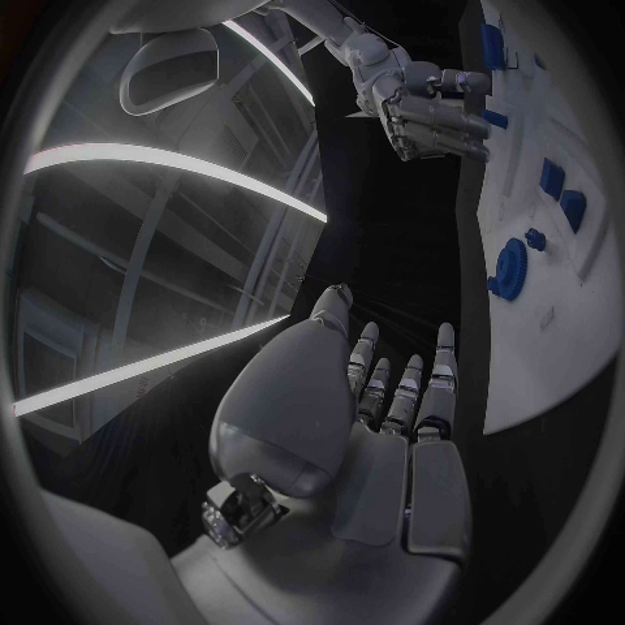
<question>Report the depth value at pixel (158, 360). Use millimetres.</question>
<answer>1093 mm.</answer>
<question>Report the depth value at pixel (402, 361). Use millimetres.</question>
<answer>925 mm.</answer>
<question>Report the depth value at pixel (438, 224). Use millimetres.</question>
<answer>1118 mm.</answer>
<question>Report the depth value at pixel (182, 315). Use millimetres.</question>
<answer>1904 mm.</answer>
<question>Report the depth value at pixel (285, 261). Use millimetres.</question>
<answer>3005 mm.</answer>
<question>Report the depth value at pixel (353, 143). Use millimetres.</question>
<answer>1096 mm.</answer>
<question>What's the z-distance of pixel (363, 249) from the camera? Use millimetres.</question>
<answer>1463 mm.</answer>
